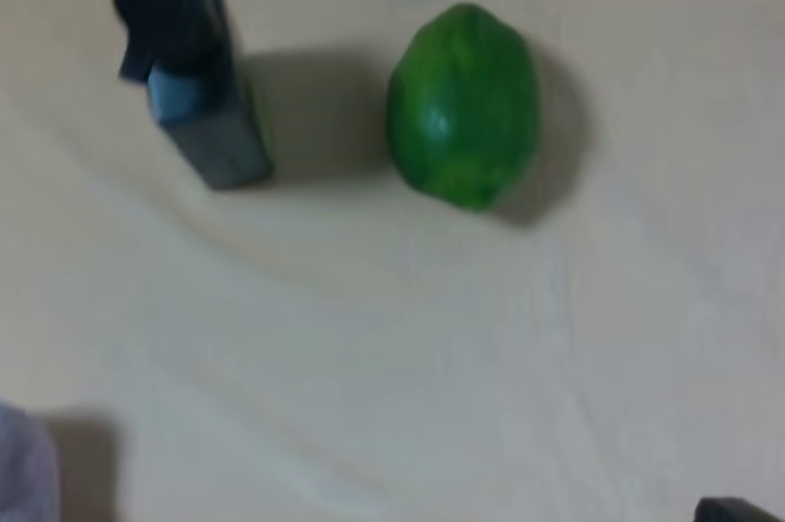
To grasp the dimpled green fruit, what opening width is needed? 68 mm
In this picture, how far from the camera is the black bottle? 321 mm
distance from camera to the dimpled green fruit? 379 mm
